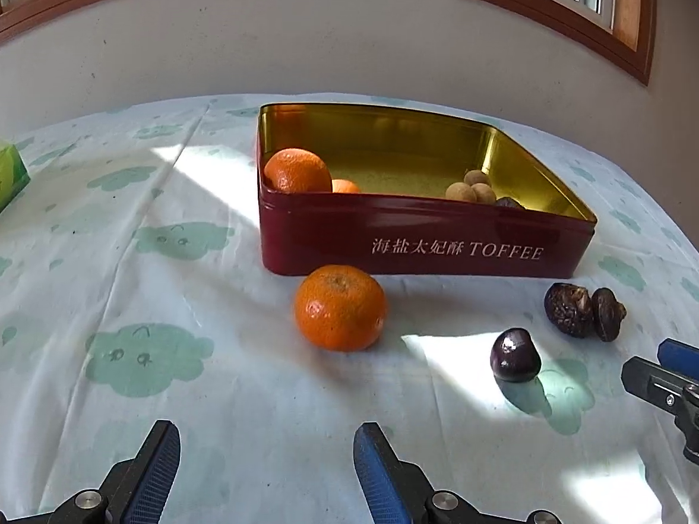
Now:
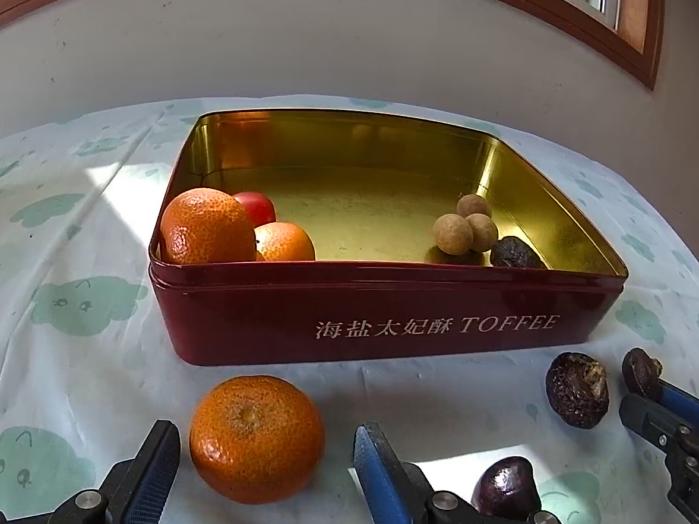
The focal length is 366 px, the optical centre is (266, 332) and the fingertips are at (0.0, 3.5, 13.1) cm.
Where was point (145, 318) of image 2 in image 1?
[237, 247]
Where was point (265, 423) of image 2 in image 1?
[352, 285]
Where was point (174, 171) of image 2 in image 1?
[259, 143]
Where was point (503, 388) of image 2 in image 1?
[505, 300]
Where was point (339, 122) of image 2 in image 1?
[366, 114]
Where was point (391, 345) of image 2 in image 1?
[422, 263]
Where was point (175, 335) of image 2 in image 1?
[270, 252]
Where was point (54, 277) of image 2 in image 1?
[149, 222]
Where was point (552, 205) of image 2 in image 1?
[541, 180]
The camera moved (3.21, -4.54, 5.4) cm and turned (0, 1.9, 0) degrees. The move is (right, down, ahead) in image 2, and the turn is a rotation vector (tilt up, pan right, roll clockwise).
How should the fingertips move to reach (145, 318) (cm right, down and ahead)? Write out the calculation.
Same point in image 1: (237, 247)
Lens distortion: small
With the camera's turn undone = (237, 247) rotated by (0, -1.9, 0) degrees = (225, 247)
Parallax in x = 225 - 145 = 80 px
Pixels from centre = 225 - 266 = -41 px
Depth = (focal length * move right - pixels from centre * move ahead) / parallax = (366 * 3.21 - (-41) * 5.4) / 80 = (1174.86 - (-221.4)) / 80 = 1396.26 / 80 = 17.5 cm
Right of the camera ≈ -6.0 cm
Down from the camera ≈ -0.7 cm
From the fingertips = (right, down, depth) - fingertips = (-6.0, -0.7, 17.5) - (0.0, 3.5, 13.1) = (-6.0, -4.2, 4.4) cm
Would the fingertips close on that exact spot? no
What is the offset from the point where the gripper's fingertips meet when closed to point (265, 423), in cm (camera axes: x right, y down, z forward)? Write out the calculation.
Same point in image 1: (352, 285)
Lens distortion: small
With the camera's turn undone = (352, 285) rotated by (0, -1.9, 0) degrees = (339, 285)
Parallax in y = 285 - 423 = -138 px
Pixels from centre = 285 - 332 = -47 px
Depth = (focal length * move down - pixels from centre * move ahead) / parallax = (366 * (-4.54) - (-47) * 5.4) / (-138) = (-1661.64 - (-253.8)) / (-138) = -1407.84 / (-138) = 10.2 cm
Right of the camera = (x - centre x) * depth / focal length = (265 - 266) * 10.2 / 366 = 0.0 cm
Down from the camera = (y - centre y) * depth / focal length = (423 - 332) * 10.2 / 366 = 2.5 cm
From the fingertips = (right, down, depth) - fingertips = (0.0, 2.5, 10.2) - (0.0, 3.5, 13.1) = (0.0, -1.0, -2.9) cm
Would the fingertips close on that exact spot? maybe
